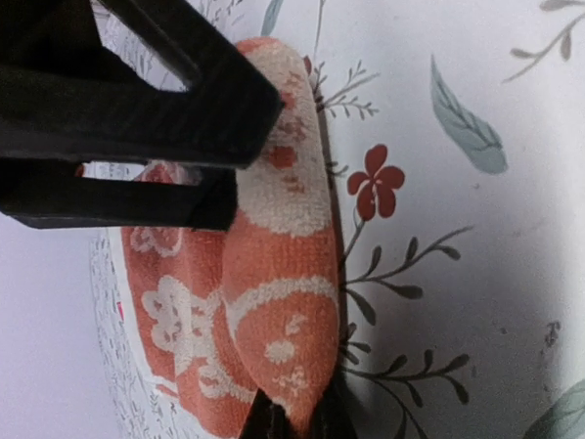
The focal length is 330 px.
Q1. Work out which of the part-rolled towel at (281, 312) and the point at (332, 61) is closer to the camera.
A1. The part-rolled towel at (281, 312) is closer.

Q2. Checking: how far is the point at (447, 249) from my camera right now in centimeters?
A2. Approximately 6.9 centimeters.

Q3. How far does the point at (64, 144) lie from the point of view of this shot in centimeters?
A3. About 4.3 centimeters from the camera.

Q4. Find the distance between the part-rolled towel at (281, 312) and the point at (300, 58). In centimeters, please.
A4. Somewhere around 7.5 centimeters.

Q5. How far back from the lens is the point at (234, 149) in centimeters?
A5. Roughly 5.3 centimeters from the viewpoint.

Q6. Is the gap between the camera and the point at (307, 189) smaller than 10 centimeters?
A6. Yes.

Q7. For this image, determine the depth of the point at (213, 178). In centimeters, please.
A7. It's 9.8 centimeters away.

